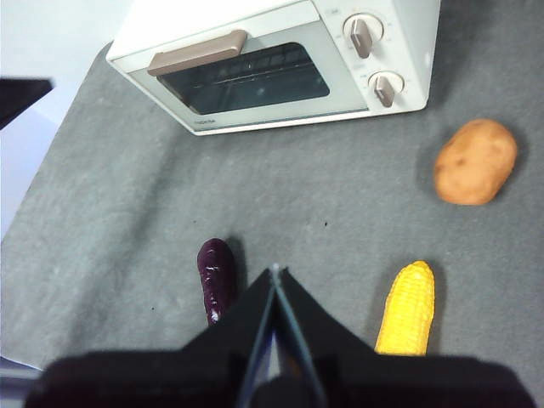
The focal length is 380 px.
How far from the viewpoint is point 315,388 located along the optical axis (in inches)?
2.88

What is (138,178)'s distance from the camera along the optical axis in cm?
69.0

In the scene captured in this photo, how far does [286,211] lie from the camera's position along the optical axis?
498mm

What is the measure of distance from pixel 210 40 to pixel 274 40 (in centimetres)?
6.9

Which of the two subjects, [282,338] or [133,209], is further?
[133,209]

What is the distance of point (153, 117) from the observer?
75.4 centimetres

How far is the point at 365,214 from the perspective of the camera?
0.44 meters

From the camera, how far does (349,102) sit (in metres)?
0.45

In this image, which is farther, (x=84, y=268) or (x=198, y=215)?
(x=84, y=268)

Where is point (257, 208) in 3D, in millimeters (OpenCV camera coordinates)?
(-29, 8, 524)

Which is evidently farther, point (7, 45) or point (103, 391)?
point (7, 45)

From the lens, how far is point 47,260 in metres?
0.72

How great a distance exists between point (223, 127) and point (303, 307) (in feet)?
1.66

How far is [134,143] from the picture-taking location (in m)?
0.75

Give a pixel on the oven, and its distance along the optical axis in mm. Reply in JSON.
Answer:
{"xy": [273, 59], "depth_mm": 427}

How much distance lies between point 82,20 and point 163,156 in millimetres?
541

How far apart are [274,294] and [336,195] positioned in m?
0.37

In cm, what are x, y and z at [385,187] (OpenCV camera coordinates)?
(12.3, -1.8, 44.3)
